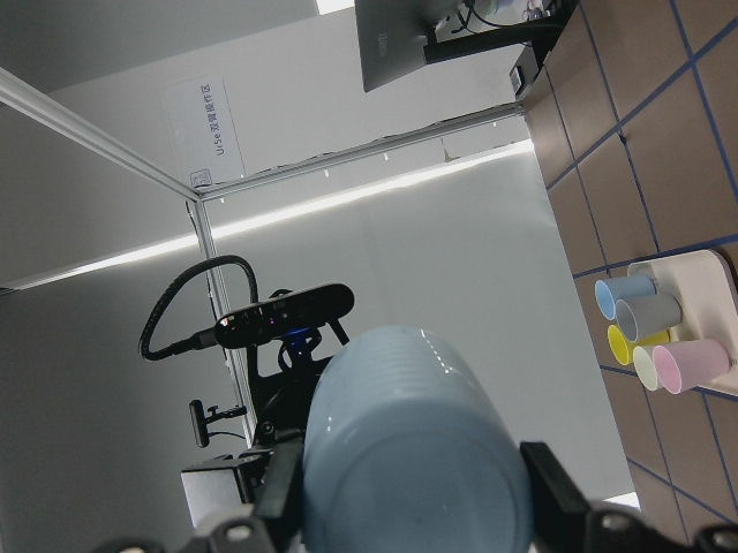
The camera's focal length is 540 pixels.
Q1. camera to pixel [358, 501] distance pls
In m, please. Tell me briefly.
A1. Seen from the camera, pixel [358, 501] lies at a depth of 0.13 metres.

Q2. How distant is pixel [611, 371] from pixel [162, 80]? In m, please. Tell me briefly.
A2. The distance from pixel [162, 80] to pixel [611, 371] is 2.55 metres.

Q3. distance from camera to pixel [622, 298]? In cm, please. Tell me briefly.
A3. Relative to the camera, pixel [622, 298] sits at a depth of 96 centimetres.

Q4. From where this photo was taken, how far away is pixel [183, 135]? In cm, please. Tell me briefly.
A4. Pixel [183, 135] is at a depth of 276 centimetres.

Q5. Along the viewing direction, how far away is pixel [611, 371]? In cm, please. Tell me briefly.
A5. The estimated depth of pixel [611, 371] from the camera is 130 centimetres.

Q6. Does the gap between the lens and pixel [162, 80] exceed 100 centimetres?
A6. yes

